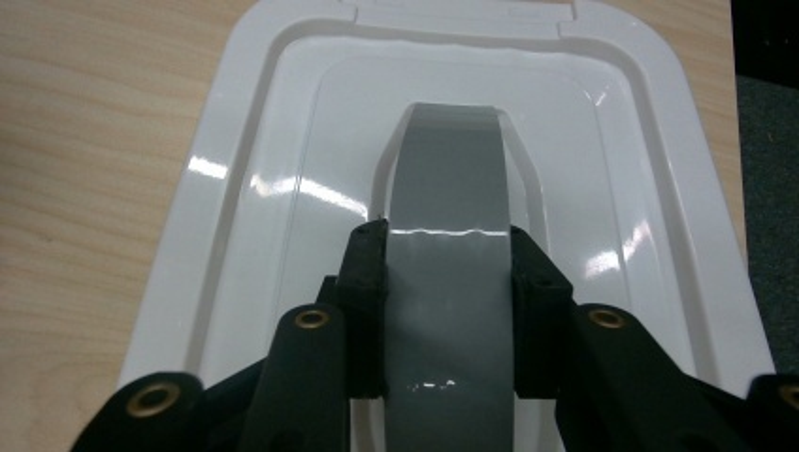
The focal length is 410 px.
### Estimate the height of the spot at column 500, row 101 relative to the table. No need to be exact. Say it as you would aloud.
Zero inches.

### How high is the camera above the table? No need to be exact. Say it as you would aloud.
Six inches.

